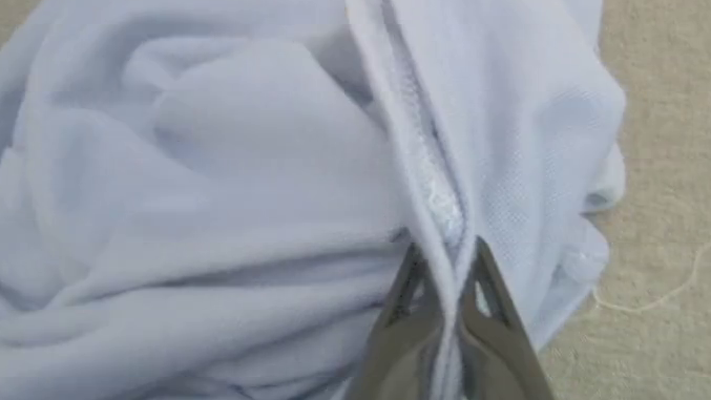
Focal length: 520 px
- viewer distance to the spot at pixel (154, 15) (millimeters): 179
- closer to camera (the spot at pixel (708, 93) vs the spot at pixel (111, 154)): spot at pixel (111, 154)
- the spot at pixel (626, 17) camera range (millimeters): 213
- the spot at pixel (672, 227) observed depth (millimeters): 166
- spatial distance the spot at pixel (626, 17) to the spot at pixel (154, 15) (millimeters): 187
